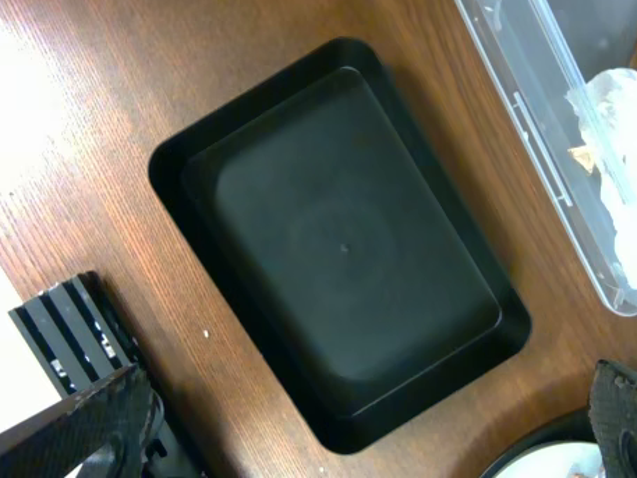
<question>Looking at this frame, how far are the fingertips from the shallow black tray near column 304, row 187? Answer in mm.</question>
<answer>I'd put it at 283mm.</answer>
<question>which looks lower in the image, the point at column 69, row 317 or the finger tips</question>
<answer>The finger tips are lower in the image.</answer>
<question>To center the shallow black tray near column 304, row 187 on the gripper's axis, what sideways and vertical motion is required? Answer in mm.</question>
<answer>You'd move 57mm to the left and 58mm down.</answer>
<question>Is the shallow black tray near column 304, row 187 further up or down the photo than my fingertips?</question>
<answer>In the photo, the shallow black tray near column 304, row 187 appears further up.</answer>
